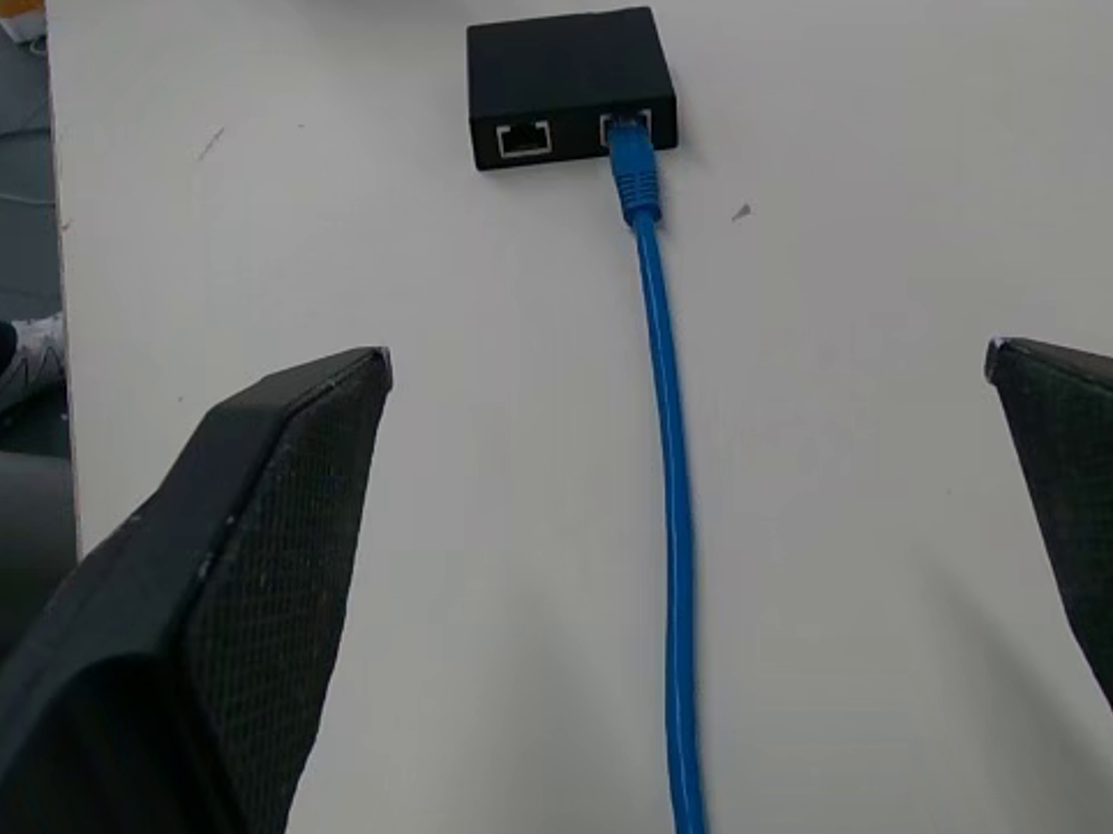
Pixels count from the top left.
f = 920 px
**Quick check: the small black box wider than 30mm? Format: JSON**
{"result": true}

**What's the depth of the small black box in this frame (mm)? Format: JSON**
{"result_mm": 246}

